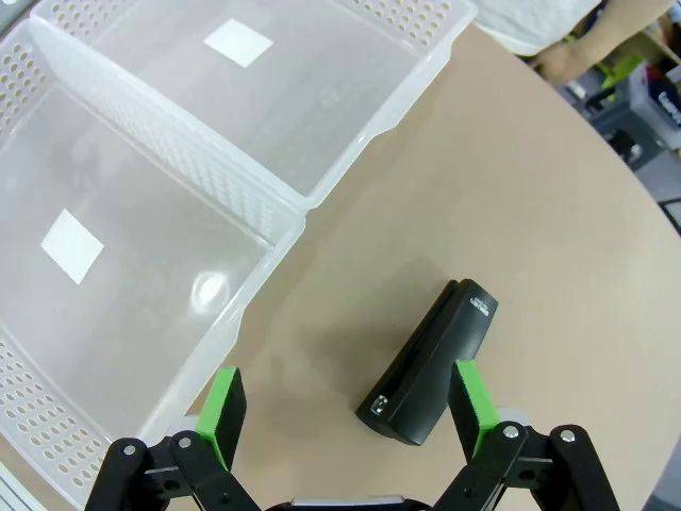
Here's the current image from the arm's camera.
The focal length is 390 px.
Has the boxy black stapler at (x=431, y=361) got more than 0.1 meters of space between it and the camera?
yes
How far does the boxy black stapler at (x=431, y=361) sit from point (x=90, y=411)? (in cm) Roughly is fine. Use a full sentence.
A straight line from point (x=90, y=411) to the boxy black stapler at (x=431, y=361) would be 24 centimeters long.
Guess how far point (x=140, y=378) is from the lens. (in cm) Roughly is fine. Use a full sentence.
The range from the camera to point (x=140, y=378) is 23 centimeters.
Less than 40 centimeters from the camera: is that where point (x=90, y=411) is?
yes
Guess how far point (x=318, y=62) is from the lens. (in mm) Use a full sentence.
Point (x=318, y=62) appears at a camera distance of 286 millimeters.
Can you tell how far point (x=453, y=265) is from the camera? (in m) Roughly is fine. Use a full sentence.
Looking through the camera, point (x=453, y=265) is about 0.28 meters away.
